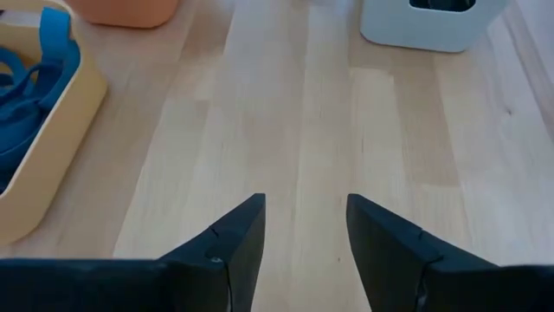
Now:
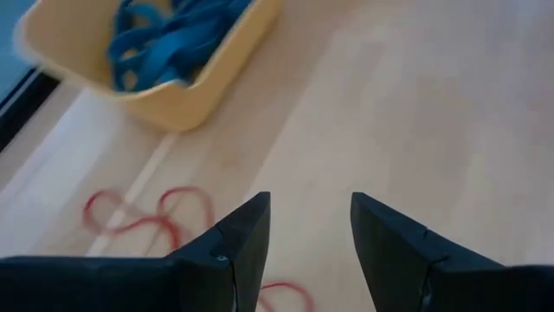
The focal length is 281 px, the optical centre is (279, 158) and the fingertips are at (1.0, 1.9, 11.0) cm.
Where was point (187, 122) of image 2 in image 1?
[19, 230]
